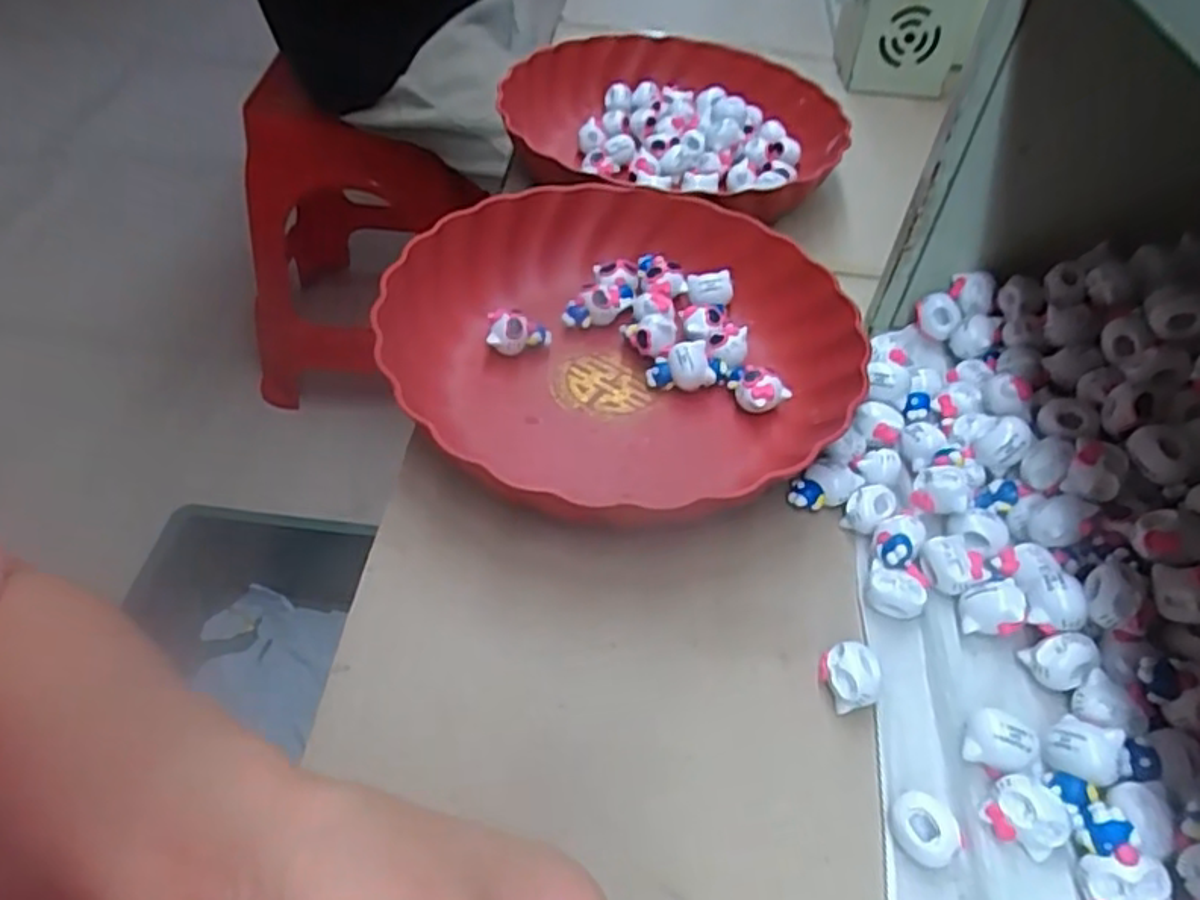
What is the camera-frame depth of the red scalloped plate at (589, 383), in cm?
44.4
